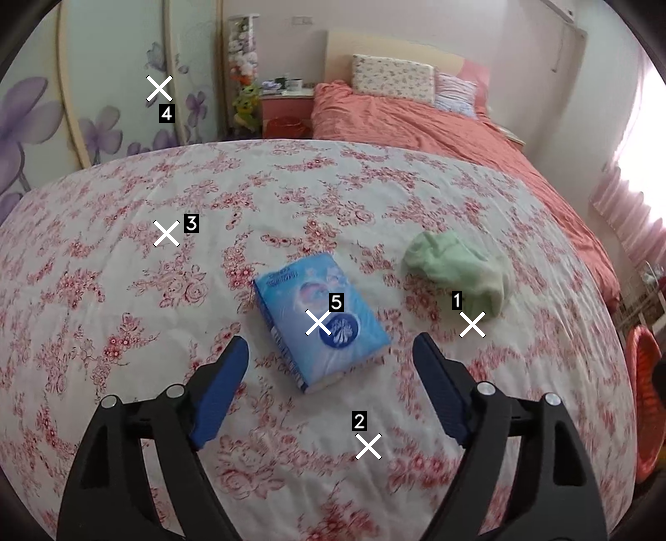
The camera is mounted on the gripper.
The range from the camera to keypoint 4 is 89.1 cm.
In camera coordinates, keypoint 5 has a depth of 12.9 cm.
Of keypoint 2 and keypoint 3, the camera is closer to keypoint 2.
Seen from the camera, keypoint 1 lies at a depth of 16.1 cm.
